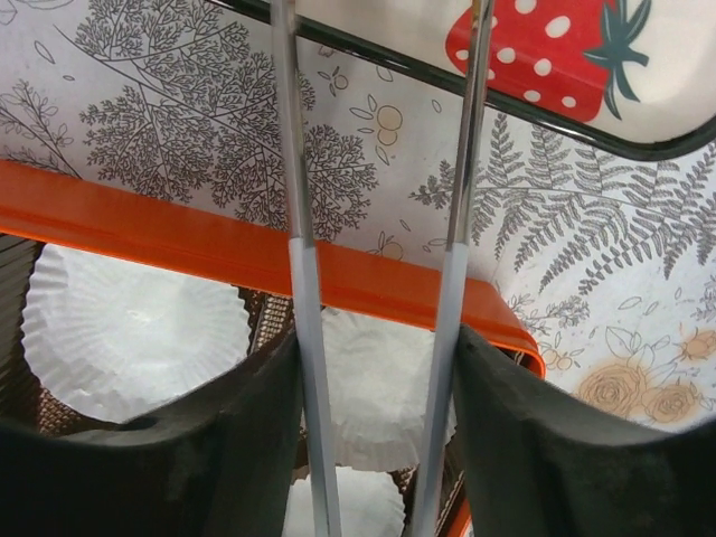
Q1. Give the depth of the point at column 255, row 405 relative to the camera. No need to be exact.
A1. 3 inches or so.

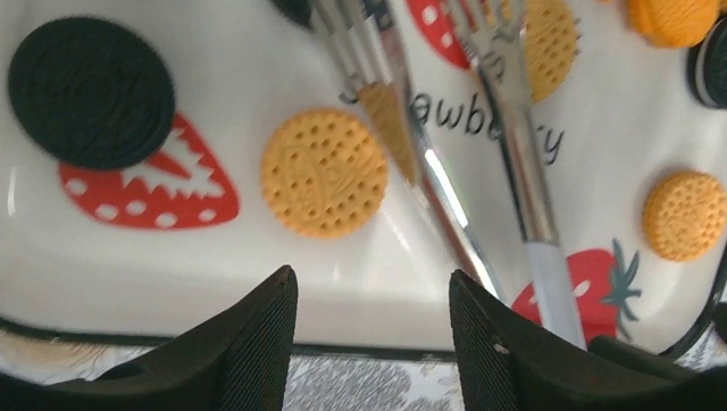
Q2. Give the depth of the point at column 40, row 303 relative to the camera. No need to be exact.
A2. 7 inches or so.

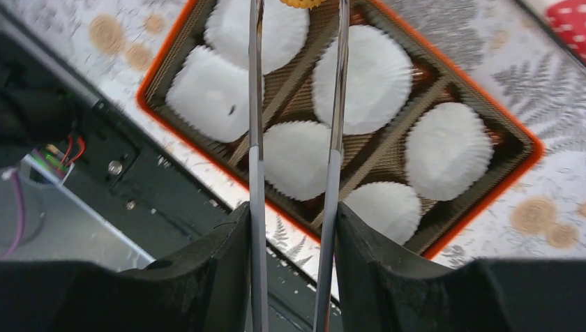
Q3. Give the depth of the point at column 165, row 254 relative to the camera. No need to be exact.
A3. 15 inches or so.

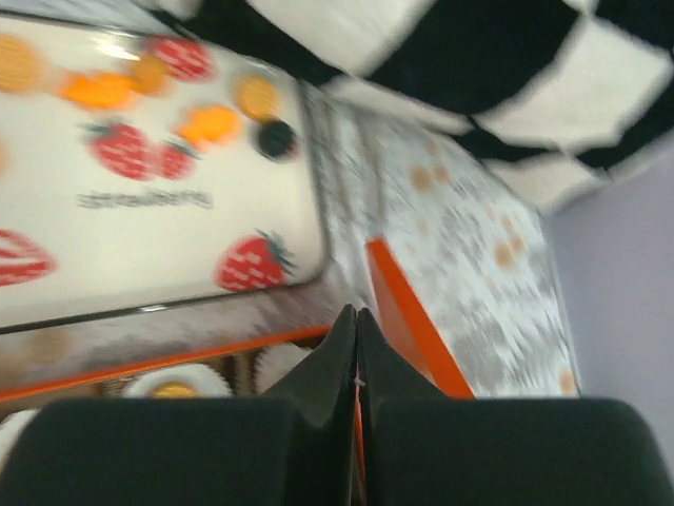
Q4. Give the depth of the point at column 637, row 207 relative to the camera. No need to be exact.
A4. 27 inches or so.

